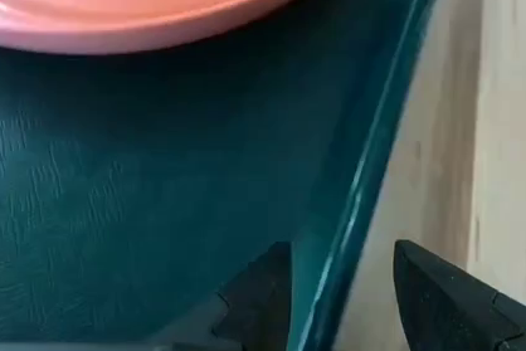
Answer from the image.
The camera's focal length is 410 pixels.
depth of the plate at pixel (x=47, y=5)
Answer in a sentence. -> That's 17.7 centimetres.
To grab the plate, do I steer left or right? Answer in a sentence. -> It's left for the plate.
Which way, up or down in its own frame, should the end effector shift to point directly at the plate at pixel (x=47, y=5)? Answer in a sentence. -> It's up in the gripper's frame.
